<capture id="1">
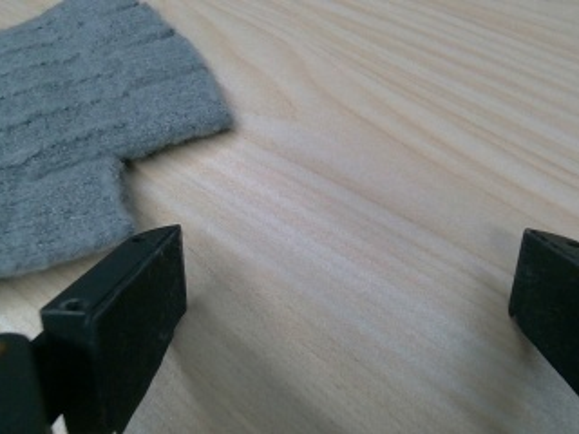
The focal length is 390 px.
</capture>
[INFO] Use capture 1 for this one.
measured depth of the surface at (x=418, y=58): 0.143 metres.
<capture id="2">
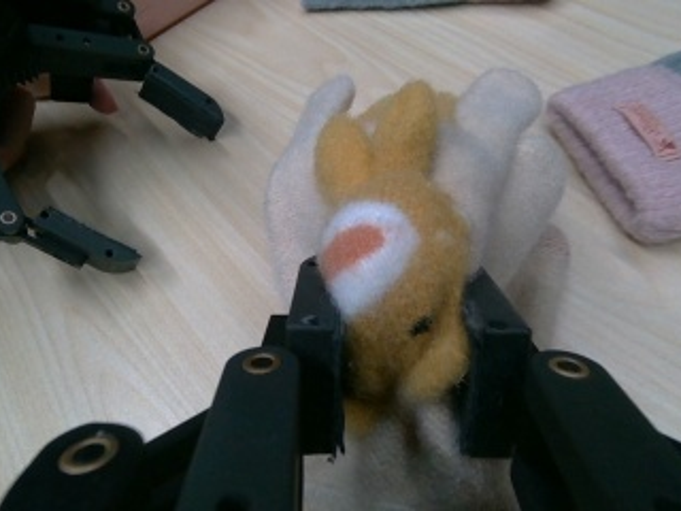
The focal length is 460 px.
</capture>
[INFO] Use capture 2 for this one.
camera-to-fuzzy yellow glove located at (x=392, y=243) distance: 0.079 metres.
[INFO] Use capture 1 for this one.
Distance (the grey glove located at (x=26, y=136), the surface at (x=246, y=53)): 0.079 metres.
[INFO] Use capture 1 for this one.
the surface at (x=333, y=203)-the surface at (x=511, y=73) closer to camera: The surface at (x=333, y=203).
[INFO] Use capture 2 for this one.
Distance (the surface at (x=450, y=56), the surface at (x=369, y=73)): 0.043 metres.
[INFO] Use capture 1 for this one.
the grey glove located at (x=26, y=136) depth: 0.128 metres.
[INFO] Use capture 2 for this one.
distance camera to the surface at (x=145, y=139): 0.252 metres.
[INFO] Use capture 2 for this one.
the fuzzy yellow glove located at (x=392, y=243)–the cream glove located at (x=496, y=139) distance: 0.054 metres.
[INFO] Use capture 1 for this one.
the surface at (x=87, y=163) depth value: 0.126 metres.
